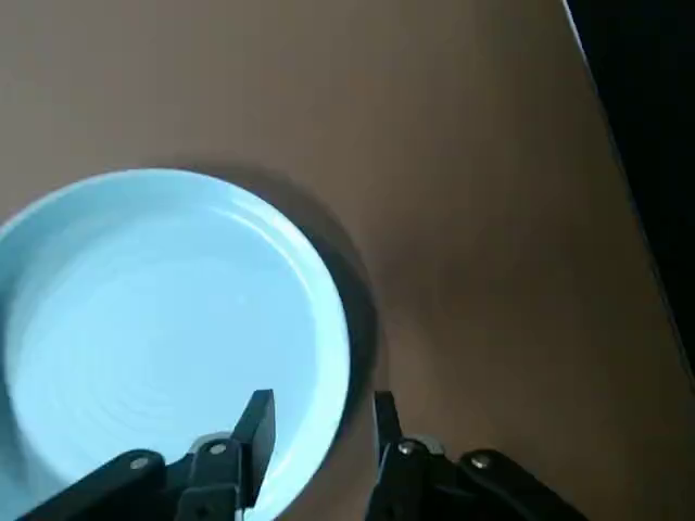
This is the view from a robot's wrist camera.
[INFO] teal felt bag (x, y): Not in frame
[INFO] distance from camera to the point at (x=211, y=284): 22.1 cm
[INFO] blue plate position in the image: (x=164, y=338)
